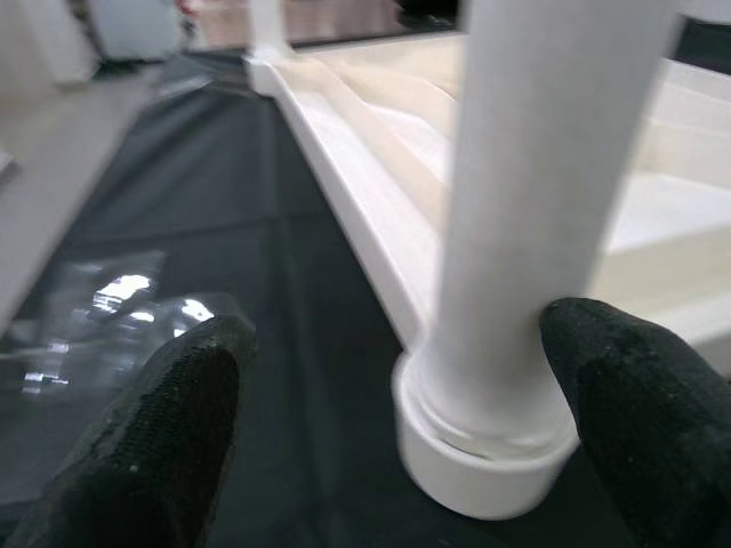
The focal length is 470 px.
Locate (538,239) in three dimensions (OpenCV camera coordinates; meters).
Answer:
(0.034, -0.007, 0.095)

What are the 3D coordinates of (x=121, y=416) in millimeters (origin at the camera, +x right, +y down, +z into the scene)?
(-34, 20, 65)

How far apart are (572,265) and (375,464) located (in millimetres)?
112

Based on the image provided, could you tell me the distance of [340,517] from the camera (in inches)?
6.26

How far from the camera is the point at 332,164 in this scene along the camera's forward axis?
0.999 ft

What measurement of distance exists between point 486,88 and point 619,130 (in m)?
0.03

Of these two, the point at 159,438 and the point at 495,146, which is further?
the point at 495,146

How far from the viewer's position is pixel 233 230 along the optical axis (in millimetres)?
308

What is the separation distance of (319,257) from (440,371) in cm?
16.3

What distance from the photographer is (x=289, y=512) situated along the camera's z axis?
0.532 feet

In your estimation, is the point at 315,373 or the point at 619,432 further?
the point at 315,373

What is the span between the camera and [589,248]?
9.7 cm

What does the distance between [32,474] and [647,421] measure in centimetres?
21.3

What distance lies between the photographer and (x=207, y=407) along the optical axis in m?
0.07

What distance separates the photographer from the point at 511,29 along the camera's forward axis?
0.257 ft

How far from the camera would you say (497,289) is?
0.10 metres

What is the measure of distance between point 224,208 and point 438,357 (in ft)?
0.81

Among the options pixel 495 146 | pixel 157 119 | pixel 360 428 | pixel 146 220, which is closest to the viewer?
pixel 495 146

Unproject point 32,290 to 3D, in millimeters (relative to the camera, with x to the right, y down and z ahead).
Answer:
(-197, 10, 272)

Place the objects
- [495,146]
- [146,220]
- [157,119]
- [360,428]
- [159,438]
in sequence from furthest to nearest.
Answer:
[157,119], [146,220], [360,428], [495,146], [159,438]

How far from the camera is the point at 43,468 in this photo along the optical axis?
18.2cm

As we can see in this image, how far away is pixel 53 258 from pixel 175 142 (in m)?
0.18

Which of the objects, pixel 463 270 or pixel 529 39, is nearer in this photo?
pixel 529 39
